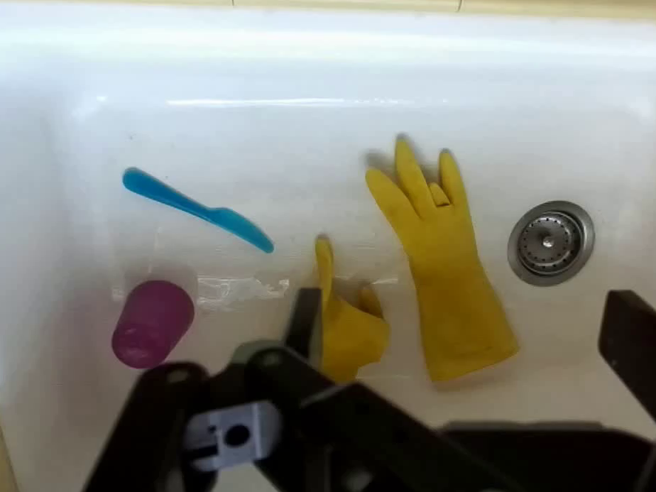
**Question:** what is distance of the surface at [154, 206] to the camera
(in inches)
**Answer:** 22.6 in.

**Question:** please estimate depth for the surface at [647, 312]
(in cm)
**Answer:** 13.4 cm.

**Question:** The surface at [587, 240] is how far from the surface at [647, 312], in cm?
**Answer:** 54.5 cm.

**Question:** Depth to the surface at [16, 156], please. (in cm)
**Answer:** 47.8 cm.

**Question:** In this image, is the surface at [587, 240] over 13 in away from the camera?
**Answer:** Yes.

